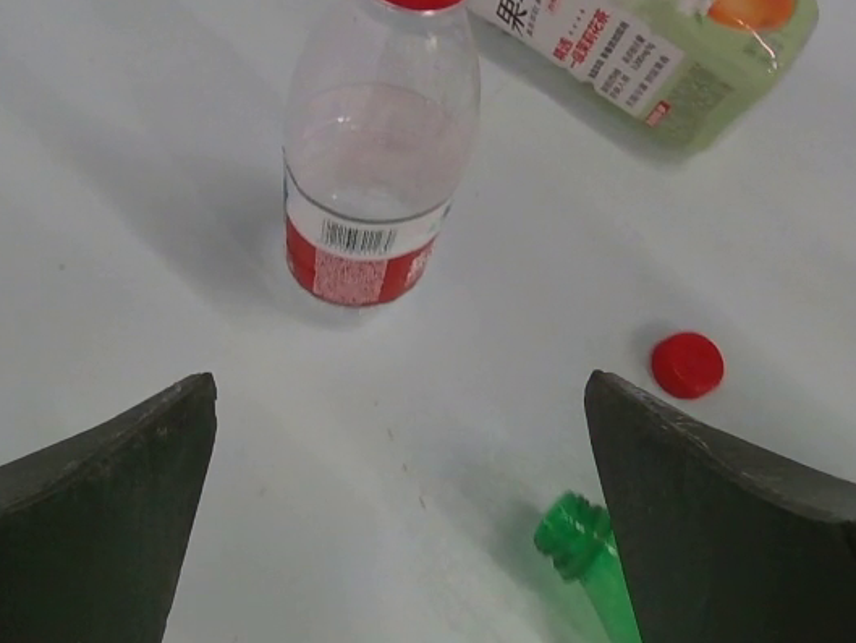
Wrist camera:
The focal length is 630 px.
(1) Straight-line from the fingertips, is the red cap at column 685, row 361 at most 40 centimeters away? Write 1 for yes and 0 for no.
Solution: 1
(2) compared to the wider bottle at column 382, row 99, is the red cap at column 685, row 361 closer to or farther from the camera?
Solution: farther
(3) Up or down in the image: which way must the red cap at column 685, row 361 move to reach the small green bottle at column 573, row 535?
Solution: down
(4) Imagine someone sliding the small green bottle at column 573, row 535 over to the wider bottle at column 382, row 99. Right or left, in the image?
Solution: left
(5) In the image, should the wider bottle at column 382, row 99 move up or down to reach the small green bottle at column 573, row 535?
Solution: down
